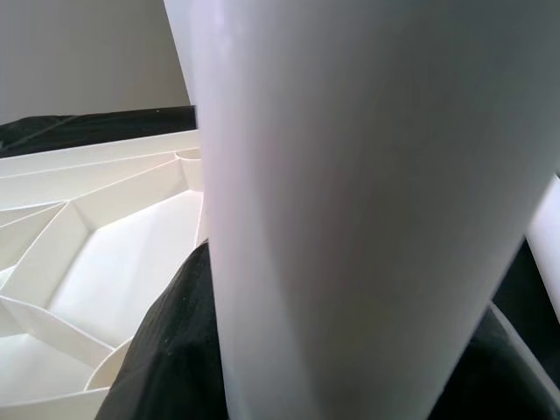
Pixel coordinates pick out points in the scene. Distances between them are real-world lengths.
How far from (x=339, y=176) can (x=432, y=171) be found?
12mm

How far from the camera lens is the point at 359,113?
40mm

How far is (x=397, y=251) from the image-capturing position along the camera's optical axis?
0.160 feet

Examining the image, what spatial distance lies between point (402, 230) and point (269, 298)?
22mm

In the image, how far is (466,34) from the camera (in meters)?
0.04

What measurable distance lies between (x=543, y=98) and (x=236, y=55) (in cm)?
3.6

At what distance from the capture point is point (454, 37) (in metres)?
0.04

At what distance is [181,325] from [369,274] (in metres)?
0.03

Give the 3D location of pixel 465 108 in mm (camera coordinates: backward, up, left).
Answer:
(-40, 11, -21)

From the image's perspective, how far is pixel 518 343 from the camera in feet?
0.21

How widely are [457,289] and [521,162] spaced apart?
2.1 cm

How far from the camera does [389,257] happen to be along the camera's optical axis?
0.05 m

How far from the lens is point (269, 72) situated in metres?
0.04

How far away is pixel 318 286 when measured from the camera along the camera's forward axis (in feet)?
0.17

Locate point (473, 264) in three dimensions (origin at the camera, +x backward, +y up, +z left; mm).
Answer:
(-53, -9, -29)

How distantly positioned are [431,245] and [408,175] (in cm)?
1.2

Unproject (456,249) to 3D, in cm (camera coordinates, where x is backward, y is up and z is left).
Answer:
(-5.0, -0.6, -2.5)

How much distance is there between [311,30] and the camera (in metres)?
0.04
